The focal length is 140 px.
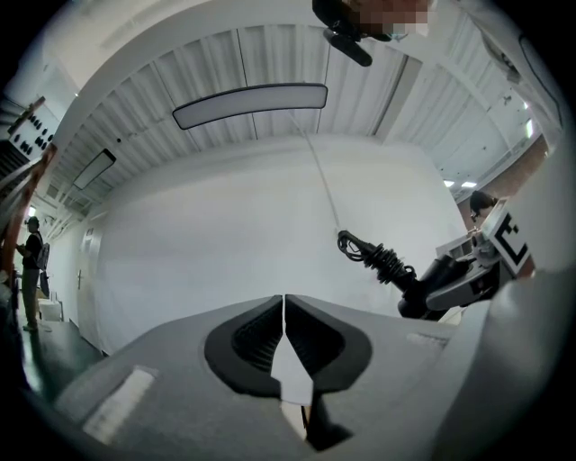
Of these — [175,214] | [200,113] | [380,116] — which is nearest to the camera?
[200,113]

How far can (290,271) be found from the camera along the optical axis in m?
0.917

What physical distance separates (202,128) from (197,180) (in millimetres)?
616

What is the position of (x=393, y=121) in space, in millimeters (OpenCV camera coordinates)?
(1287, -1290, 1107)

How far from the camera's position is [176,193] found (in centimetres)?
122.0

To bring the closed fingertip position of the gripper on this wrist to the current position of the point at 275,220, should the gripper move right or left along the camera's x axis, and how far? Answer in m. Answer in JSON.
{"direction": "left", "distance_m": 0.087}

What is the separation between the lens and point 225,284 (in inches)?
35.08

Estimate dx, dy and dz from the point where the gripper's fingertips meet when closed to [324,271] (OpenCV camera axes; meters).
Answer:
(0.262, 0.245, 0.798)

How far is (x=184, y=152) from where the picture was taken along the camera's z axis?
4.588 ft

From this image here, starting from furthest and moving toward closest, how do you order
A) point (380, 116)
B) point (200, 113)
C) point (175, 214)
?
point (380, 116) > point (175, 214) > point (200, 113)

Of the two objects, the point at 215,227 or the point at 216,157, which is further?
the point at 216,157

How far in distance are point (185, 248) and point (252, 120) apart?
1.461 meters

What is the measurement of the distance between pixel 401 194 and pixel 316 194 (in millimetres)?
939

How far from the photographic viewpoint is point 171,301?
834 millimetres

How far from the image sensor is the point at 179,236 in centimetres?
103.6

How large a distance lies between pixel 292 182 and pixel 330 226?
0.523 meters

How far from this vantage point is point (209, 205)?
113.8cm

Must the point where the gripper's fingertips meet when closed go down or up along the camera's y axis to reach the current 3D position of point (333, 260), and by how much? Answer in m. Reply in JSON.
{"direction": "down", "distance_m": 0.175}

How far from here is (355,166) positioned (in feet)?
4.174

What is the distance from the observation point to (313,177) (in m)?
1.212

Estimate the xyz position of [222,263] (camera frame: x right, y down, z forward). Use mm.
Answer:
(-471, 258, 947)

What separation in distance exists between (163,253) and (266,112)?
1729 mm

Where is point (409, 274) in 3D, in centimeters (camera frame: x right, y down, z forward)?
(19.4, 7.1, 16.4)

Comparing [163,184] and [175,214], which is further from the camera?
[163,184]

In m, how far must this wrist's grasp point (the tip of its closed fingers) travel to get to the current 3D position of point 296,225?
0.937

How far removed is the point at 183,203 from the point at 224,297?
0.995 m
